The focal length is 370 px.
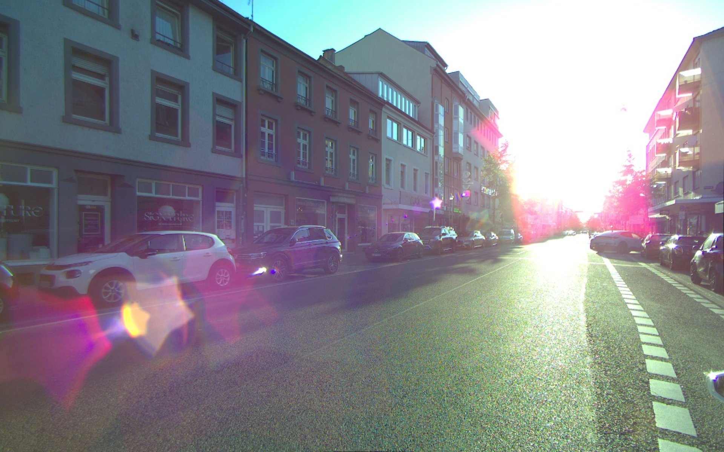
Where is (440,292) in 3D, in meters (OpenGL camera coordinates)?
(1.72, -1.38, -8.41)

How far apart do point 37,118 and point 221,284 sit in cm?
643

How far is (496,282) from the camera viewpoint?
10036 millimetres

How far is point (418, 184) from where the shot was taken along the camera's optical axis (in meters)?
31.8

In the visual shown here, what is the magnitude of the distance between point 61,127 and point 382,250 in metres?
12.7

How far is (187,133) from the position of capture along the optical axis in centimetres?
1344

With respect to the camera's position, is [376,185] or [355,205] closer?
[355,205]

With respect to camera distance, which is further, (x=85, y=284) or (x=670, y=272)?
(x=670, y=272)

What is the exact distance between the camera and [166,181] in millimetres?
12866

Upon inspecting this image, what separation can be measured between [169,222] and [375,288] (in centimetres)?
1043

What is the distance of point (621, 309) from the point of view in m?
7.18

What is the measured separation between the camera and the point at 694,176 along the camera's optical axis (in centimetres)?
2991

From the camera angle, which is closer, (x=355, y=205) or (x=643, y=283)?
(x=643, y=283)

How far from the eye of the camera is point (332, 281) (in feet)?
34.0

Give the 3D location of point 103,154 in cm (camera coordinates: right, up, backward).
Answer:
(-776, 212, -1104)

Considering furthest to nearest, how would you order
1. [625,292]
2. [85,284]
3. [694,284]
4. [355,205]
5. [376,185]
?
[376,185]
[355,205]
[694,284]
[625,292]
[85,284]

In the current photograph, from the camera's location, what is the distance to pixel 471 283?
9811mm

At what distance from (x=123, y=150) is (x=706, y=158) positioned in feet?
127

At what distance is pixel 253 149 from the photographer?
16061mm

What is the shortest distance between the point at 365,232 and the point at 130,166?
52.9 feet

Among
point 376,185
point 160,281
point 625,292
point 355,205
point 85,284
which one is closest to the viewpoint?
point 85,284

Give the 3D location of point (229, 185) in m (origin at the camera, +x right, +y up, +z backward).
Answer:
(-5.46, 1.68, -14.97)

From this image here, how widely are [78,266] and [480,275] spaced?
999cm
